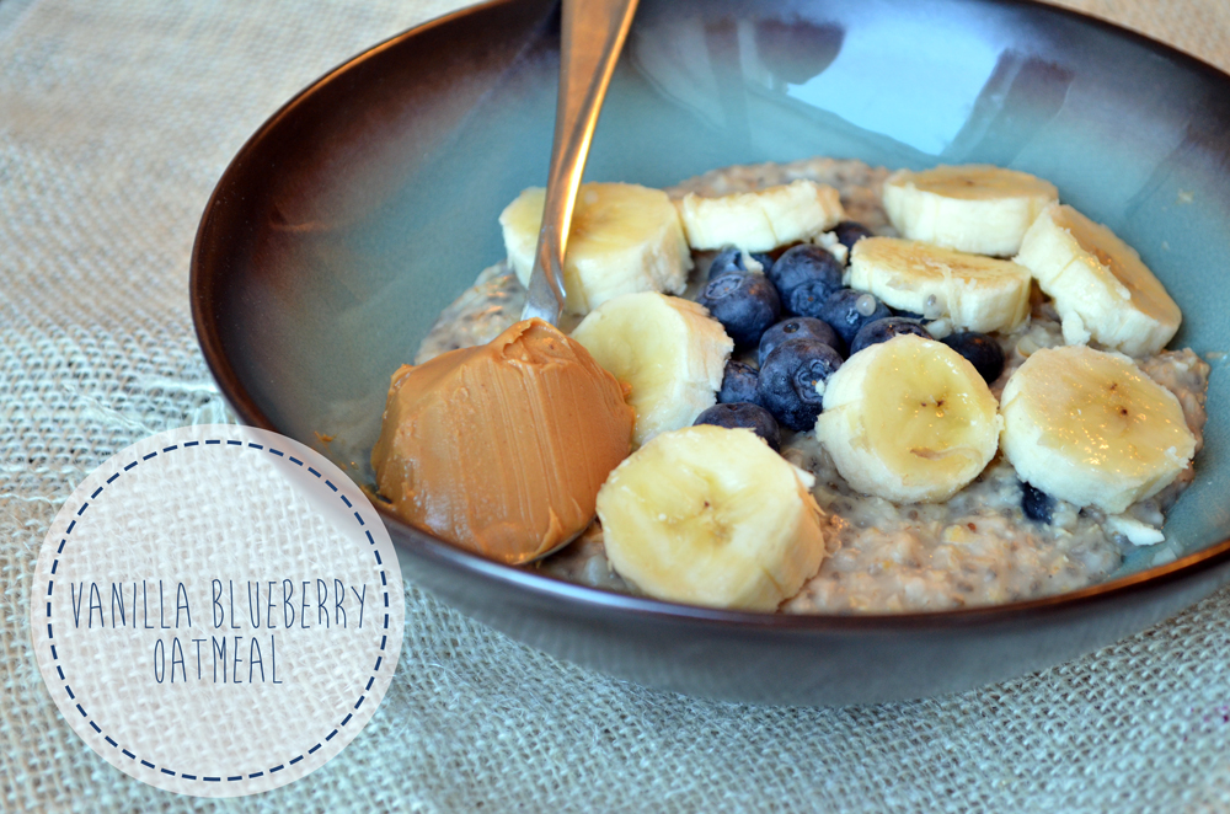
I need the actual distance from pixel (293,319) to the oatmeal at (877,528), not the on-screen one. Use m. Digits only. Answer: 0.106
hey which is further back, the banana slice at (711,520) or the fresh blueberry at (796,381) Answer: fresh blueberry
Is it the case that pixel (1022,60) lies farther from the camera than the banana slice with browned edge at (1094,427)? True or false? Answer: True.
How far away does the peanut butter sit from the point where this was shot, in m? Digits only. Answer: 0.221
